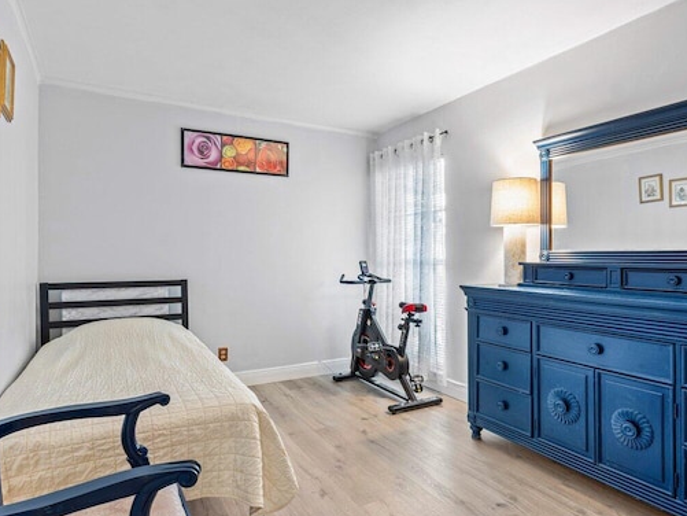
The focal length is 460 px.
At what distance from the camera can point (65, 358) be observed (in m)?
2.69

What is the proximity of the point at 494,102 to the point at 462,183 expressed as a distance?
0.64 metres

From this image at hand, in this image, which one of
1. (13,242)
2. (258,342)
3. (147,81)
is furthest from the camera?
(258,342)

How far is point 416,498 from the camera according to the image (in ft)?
7.44

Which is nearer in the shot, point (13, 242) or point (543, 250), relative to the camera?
point (13, 242)

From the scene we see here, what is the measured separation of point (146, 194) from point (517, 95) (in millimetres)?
2963

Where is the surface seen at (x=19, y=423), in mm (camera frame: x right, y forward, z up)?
(-985, 1425, -504)

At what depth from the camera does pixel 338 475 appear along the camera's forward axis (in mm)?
2525

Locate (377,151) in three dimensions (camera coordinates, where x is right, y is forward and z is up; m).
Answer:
(0.36, 4.80, 1.10)

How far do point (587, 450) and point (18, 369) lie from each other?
3.20 m

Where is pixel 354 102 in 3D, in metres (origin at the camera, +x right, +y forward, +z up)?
(0.10, 3.93, 1.31)

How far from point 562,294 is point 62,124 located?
3669 mm

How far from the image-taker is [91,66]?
326cm

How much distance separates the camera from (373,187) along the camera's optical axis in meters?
4.79

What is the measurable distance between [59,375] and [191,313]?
1582 mm

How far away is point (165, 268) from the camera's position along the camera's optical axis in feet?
12.8

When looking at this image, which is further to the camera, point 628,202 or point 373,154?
point 373,154

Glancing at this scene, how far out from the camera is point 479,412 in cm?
297

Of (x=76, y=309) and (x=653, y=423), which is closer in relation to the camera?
(x=653, y=423)

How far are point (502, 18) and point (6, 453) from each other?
295 centimetres

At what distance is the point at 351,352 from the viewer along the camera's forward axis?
4.51m

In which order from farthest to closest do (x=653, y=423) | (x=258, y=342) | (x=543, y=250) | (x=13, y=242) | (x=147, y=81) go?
(x=258, y=342)
(x=147, y=81)
(x=543, y=250)
(x=13, y=242)
(x=653, y=423)

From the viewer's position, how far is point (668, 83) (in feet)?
7.81
